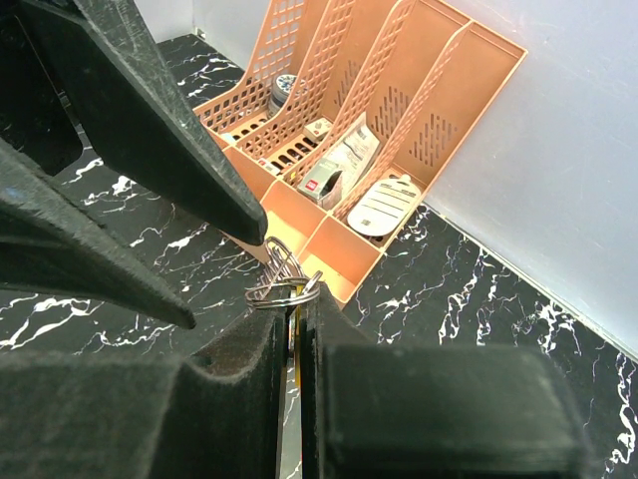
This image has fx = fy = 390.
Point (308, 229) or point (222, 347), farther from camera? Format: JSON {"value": "point (308, 229)"}
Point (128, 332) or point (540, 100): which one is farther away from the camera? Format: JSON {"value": "point (540, 100)"}
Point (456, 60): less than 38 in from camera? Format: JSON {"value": true}
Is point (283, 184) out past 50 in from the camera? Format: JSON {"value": false}
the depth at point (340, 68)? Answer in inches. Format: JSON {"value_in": 25.2}
